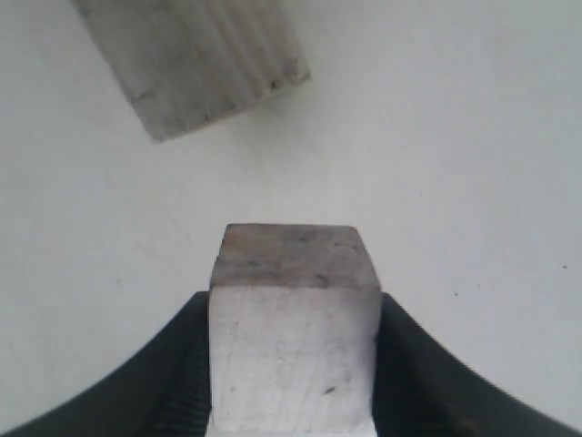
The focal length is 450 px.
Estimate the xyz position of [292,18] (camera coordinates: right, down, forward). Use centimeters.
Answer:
(0.1, -6.5, 16.0)

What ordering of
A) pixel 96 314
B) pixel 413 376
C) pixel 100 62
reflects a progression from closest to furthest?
pixel 413 376, pixel 100 62, pixel 96 314

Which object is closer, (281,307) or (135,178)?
(281,307)

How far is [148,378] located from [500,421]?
5.4 centimetres

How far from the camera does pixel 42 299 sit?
0.203m

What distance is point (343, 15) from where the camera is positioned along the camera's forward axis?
158 millimetres

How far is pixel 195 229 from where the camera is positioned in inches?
7.33

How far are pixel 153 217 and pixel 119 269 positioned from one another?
0.030 meters

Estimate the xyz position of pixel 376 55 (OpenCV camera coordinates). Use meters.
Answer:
(0.031, -0.052, 0.161)

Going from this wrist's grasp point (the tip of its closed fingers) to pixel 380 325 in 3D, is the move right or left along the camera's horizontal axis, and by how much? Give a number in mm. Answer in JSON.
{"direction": "right", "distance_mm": 20}

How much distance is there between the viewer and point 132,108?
0.173 meters

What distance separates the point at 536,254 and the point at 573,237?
0.015 meters

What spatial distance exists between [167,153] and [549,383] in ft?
0.614

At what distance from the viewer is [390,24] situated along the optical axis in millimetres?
157

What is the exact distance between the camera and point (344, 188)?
0.176 m

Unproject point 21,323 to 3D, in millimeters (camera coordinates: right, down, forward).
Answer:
(-123, 56, 207)

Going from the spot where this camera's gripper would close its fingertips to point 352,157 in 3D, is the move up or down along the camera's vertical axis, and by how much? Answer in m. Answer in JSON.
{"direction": "up", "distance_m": 0.049}

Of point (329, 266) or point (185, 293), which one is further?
point (185, 293)

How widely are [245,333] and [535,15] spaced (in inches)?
5.62

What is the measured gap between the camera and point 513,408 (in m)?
0.067

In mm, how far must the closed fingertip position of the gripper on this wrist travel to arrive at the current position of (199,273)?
81

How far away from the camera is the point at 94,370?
211 millimetres

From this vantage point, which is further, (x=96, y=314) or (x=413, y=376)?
(x=96, y=314)

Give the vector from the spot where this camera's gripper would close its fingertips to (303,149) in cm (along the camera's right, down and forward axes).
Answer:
(0.6, -5.2, 5.3)

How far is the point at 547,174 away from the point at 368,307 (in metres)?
0.116

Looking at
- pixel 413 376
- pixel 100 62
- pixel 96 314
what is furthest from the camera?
pixel 96 314

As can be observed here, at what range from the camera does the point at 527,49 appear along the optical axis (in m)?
0.157
